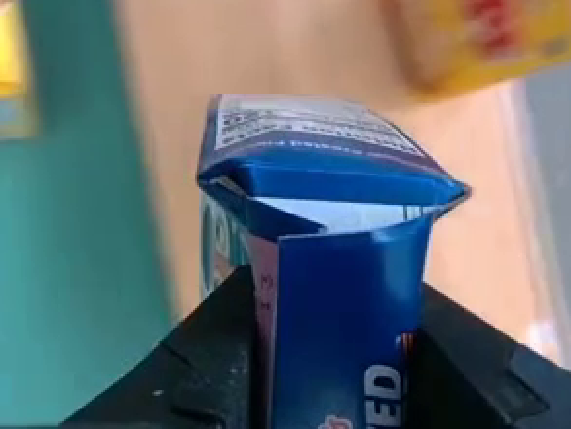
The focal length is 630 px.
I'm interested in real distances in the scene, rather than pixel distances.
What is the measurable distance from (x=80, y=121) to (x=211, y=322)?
25.5cm

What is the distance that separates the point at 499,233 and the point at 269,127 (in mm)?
268

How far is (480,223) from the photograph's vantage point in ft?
1.110

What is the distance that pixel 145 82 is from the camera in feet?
0.917

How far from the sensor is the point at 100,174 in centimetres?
31.5

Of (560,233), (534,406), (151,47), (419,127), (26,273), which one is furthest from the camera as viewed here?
(560,233)

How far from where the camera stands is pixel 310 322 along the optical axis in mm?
78

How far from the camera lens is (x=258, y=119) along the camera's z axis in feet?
0.356

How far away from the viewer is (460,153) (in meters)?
0.335

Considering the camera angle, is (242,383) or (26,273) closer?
(242,383)

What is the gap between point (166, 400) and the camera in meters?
0.063

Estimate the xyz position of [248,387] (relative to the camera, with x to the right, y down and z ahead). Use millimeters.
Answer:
(-5, 21, 77)

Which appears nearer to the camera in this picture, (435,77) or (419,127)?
(435,77)

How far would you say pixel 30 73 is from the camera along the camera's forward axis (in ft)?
0.995

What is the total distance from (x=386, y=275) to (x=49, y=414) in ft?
0.900

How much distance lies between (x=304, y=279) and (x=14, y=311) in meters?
0.262

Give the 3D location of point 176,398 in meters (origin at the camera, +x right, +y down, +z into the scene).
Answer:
(-0.011, 0.018, 0.064)

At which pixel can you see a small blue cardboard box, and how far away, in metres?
[326, 262], 0.078 metres
